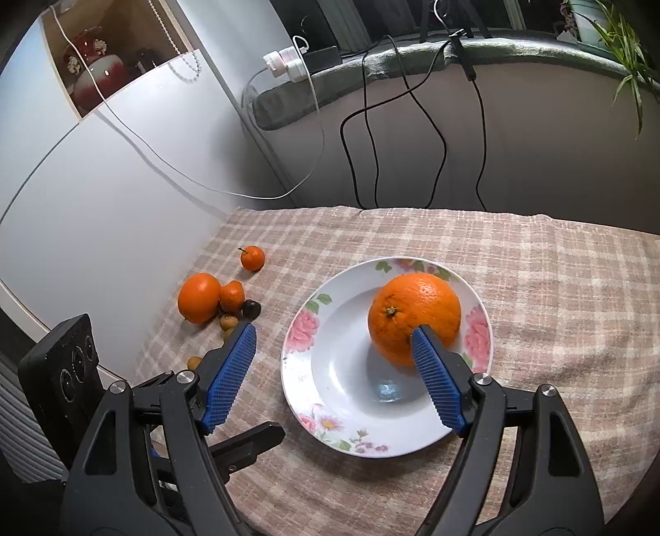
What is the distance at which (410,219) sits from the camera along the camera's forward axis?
311 mm

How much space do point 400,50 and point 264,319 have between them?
0.419m

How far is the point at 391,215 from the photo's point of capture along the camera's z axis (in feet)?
1.084

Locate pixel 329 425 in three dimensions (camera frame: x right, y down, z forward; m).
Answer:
(-0.001, 0.126, 0.163)

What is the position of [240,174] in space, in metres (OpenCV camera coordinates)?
(-0.212, -0.201, 0.543)

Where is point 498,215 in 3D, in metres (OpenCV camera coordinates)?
(0.204, -0.054, 0.256)

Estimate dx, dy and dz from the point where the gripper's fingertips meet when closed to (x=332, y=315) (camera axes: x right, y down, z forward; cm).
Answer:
(0.0, 1.7, 11.2)

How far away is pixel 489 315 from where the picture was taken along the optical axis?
0.192 meters

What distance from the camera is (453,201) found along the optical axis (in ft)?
1.384

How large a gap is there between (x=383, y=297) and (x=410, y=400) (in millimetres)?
87

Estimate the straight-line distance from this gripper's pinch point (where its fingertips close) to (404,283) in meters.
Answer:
0.075

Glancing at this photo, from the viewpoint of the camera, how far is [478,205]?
39.7 cm

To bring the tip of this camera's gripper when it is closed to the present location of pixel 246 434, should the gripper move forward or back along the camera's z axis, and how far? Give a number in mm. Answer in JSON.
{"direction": "back", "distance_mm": 22}

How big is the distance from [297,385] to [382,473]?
0.104 metres

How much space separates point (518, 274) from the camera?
0.201 meters

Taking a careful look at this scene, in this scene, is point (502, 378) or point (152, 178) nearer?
point (502, 378)

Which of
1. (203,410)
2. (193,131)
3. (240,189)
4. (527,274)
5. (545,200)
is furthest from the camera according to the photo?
(240,189)

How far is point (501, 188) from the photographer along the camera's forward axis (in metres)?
0.346

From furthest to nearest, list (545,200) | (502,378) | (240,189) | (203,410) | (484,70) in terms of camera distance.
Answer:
(240,189) > (545,200) > (484,70) > (502,378) > (203,410)

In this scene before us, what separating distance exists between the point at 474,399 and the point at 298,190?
0.623 metres

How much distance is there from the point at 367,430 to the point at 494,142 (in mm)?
404

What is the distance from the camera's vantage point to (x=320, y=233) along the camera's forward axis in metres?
0.362

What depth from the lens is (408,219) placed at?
31.2 centimetres

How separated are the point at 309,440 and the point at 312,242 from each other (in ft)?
0.831

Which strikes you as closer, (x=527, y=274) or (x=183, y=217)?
(x=527, y=274)

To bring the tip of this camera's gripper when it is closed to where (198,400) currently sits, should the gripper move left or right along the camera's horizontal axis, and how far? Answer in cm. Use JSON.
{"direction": "left", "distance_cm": 4.3}

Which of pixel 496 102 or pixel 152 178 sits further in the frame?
pixel 152 178
